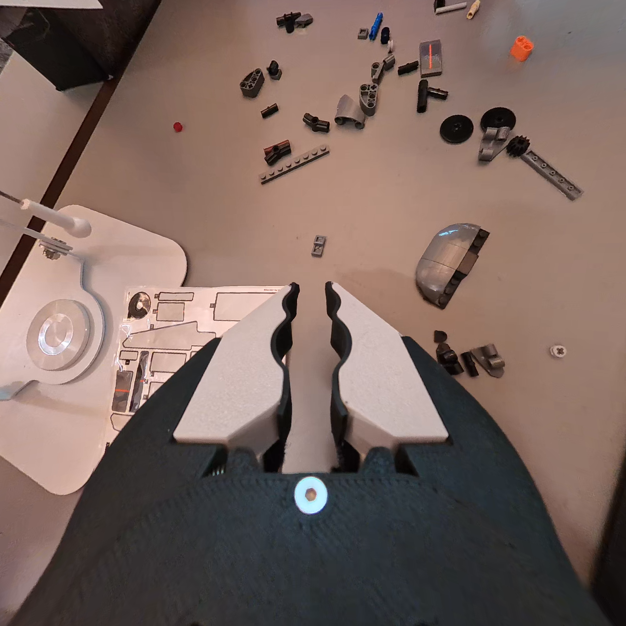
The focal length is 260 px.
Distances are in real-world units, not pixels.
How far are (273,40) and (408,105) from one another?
0.153 m

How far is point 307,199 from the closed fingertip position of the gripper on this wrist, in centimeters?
10.6

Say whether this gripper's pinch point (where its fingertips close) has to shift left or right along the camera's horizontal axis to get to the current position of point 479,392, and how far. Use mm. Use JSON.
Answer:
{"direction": "right", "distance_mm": 111}

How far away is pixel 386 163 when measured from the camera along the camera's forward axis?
0.703 ft

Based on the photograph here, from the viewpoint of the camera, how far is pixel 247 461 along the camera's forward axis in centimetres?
5.7

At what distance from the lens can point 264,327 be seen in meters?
0.099

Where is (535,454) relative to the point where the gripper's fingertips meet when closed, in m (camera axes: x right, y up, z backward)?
(0.139, -0.104, -0.012)

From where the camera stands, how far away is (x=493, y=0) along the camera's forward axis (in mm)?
221

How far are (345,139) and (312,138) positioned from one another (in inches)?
1.16

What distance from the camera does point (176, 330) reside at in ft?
0.710

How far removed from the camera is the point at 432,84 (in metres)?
0.218

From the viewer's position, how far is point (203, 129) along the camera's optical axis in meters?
0.252

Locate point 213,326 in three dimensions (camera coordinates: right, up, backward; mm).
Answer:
(-81, -11, -212)

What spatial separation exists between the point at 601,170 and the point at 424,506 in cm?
26.6

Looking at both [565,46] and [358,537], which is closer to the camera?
[358,537]

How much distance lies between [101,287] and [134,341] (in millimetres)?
64

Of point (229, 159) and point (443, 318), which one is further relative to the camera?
point (229, 159)

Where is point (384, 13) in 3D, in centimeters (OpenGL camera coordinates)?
(6.4, 27.1, -23.8)

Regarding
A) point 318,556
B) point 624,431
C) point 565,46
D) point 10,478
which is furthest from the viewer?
point 10,478

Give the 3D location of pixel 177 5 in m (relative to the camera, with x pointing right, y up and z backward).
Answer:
(-0.147, 0.333, -0.285)

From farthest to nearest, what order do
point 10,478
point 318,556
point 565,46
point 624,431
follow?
point 10,478
point 565,46
point 624,431
point 318,556

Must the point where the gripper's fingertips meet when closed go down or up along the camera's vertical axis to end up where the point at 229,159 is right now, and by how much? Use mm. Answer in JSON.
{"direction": "up", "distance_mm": 126}

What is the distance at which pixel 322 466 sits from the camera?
18.4 centimetres

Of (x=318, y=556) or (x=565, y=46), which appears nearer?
(x=318, y=556)

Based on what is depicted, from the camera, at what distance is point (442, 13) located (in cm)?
22.7

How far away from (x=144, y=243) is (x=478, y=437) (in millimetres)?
276

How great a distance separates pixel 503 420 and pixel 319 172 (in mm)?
229
